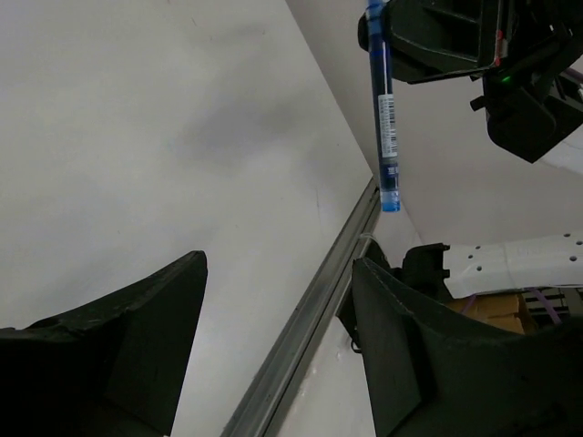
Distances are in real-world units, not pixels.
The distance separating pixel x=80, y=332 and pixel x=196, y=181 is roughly 13 inches.
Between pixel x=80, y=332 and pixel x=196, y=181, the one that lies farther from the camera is pixel x=196, y=181.
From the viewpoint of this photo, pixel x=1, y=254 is 10 inches away.
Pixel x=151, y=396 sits 4 inches from the camera.
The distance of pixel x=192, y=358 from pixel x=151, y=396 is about 10 inches.
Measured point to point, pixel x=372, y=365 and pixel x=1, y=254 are 10 inches apart.
